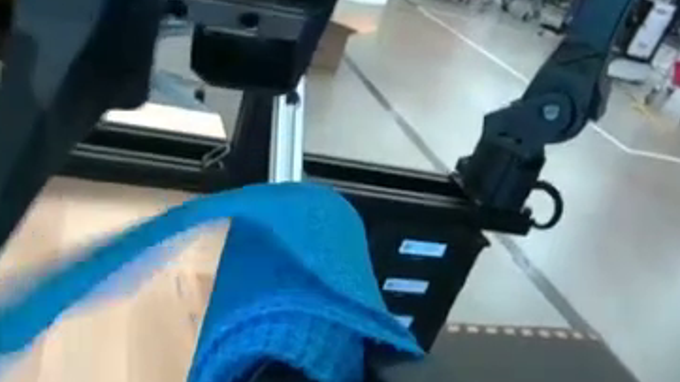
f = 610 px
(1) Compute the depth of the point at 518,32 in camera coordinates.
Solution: 5443 millimetres.
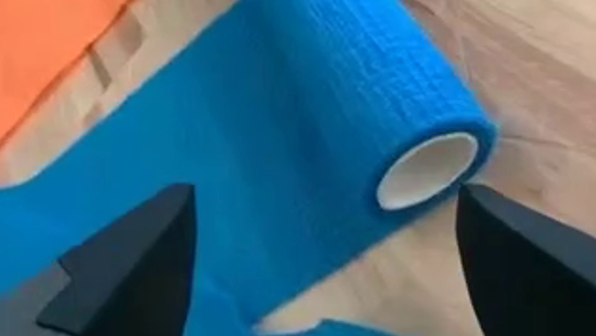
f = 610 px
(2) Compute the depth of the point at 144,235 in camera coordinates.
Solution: 84 millimetres.
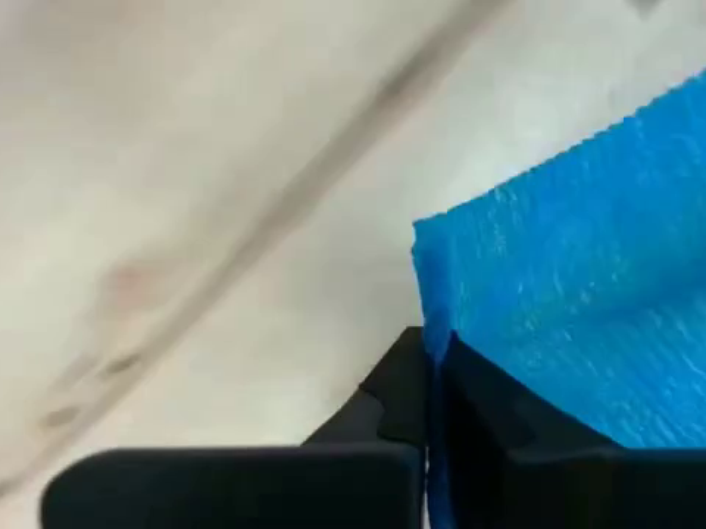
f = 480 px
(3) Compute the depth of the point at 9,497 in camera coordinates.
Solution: 134 millimetres.
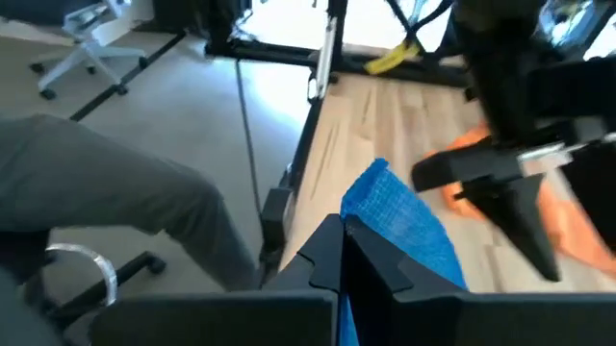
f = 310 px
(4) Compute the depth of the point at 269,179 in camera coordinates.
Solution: 1464 millimetres.
